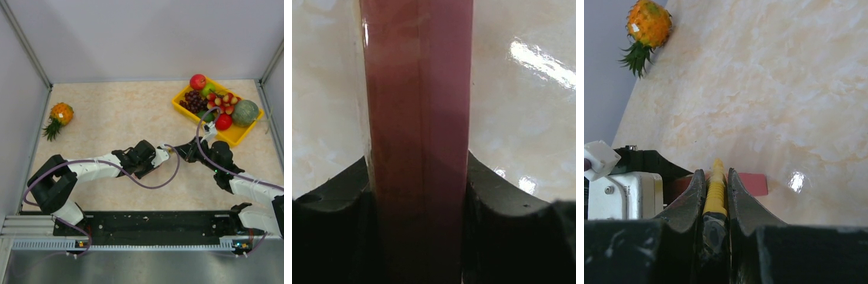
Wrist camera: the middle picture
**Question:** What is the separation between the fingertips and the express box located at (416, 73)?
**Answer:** ~8.6 centimetres.

